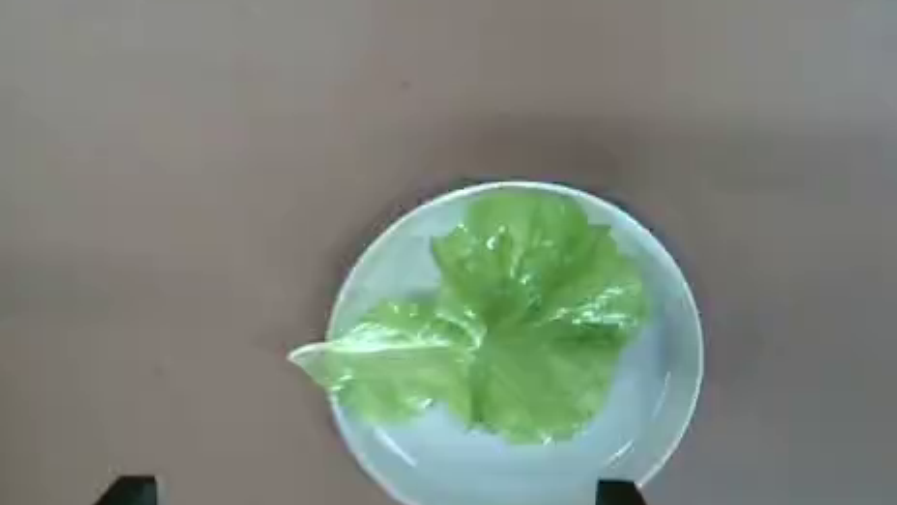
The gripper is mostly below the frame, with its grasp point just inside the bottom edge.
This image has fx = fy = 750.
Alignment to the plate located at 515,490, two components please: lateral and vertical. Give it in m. Right 0.054 metres / down 0.107 metres.
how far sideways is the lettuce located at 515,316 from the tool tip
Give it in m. Right 0.051 metres.
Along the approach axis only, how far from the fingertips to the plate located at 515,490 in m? 0.228 metres.
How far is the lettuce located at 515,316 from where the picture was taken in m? 0.369 metres.
